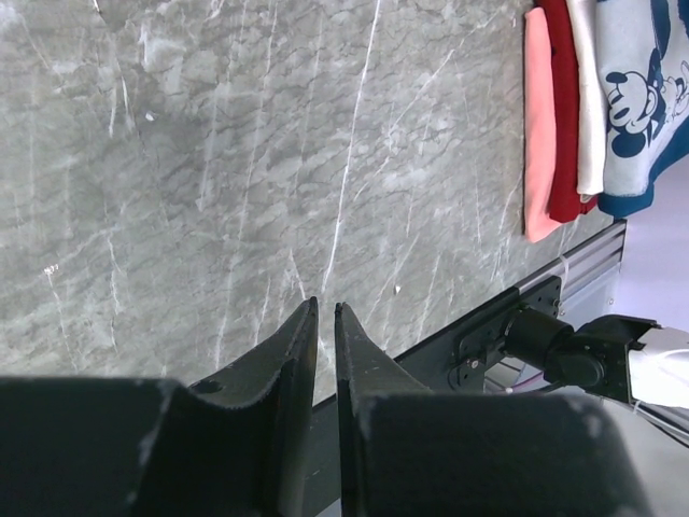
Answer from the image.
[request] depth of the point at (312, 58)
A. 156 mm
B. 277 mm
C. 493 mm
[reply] B. 277 mm
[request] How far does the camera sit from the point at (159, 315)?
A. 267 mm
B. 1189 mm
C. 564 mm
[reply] A. 267 mm
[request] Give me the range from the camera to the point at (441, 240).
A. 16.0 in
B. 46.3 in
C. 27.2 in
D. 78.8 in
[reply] A. 16.0 in
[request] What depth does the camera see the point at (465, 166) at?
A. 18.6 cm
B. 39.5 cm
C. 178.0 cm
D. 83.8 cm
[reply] B. 39.5 cm
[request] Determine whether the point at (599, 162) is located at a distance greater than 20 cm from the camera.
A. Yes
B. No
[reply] A. Yes
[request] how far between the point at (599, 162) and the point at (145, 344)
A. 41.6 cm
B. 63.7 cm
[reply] A. 41.6 cm
